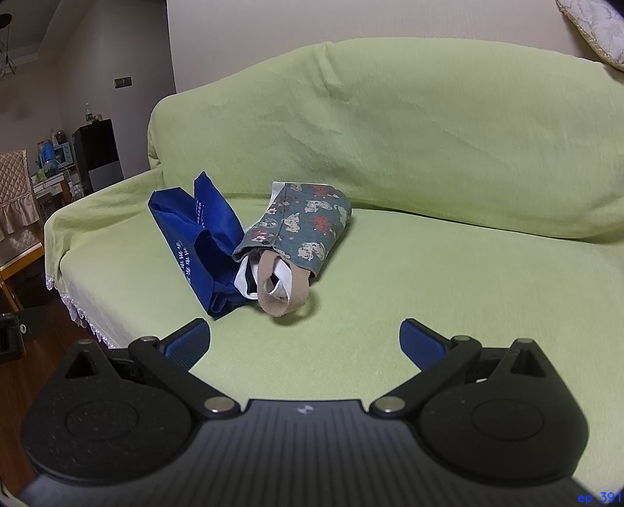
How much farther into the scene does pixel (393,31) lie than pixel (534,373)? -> 41.6 cm
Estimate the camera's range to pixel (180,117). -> 73.9 cm
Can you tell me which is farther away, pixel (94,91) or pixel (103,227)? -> pixel (94,91)
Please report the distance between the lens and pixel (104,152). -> 145.2 cm
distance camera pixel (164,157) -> 83.3 cm
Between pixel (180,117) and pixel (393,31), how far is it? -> 64.0 cm
